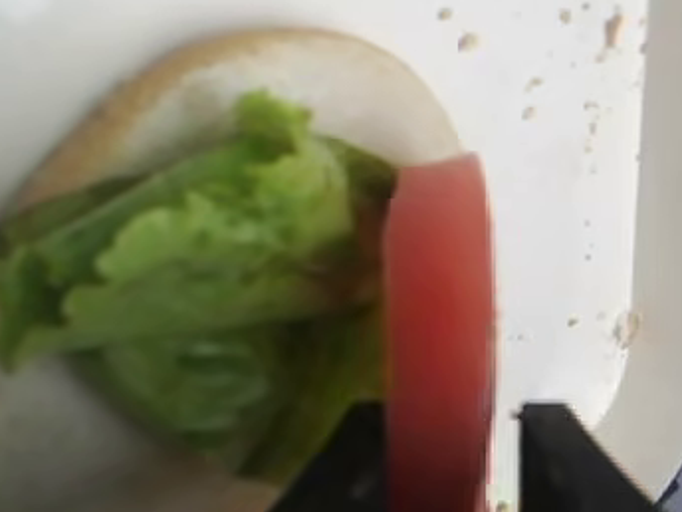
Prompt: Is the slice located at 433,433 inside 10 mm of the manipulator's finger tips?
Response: No.

